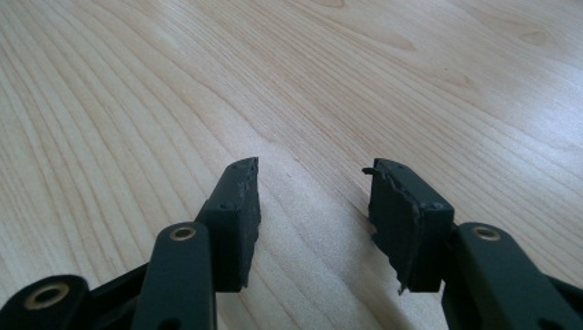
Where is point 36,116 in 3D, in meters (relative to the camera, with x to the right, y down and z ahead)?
(-0.114, -0.022, 0.133)

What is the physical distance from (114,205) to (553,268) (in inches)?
6.22

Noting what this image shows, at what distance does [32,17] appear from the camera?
6.68 inches

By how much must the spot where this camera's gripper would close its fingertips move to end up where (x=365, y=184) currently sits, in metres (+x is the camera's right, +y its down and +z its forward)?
(0.020, -0.001, 0.005)

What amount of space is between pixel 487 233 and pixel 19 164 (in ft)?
0.538

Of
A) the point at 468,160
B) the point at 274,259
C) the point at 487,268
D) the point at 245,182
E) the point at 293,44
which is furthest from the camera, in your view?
the point at 293,44

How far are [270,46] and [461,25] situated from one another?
11.1cm

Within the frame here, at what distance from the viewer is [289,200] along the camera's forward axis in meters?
0.114

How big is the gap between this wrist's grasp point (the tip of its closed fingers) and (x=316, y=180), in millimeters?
7

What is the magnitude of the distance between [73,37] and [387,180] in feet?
0.593

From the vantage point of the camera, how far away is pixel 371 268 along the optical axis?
0.332 ft

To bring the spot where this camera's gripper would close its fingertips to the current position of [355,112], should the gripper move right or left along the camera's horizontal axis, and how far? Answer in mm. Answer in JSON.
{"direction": "right", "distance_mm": 21}

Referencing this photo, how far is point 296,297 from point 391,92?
10.2cm

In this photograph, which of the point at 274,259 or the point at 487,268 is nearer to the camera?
the point at 487,268

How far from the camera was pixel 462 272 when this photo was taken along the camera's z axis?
0.061 meters

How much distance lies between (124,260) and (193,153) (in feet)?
0.154

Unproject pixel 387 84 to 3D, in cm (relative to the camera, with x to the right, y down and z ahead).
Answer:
(4.7, -4.0, 14.5)

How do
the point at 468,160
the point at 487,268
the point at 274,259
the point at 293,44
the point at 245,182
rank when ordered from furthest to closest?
the point at 293,44, the point at 468,160, the point at 274,259, the point at 245,182, the point at 487,268

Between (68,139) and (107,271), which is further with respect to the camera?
(68,139)

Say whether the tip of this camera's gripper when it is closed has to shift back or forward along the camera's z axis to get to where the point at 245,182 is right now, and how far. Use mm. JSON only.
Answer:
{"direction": "back", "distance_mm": 32}

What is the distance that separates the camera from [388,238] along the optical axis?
0.270ft

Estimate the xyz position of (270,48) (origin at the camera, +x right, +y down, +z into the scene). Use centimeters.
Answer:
(-1.1, -6.2, 15.7)

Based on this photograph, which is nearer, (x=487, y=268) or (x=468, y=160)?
(x=487, y=268)

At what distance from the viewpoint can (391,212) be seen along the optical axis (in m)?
0.080

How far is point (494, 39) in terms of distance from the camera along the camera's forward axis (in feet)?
0.536

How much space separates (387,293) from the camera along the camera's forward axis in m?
0.097

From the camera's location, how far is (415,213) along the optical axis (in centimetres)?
6.8
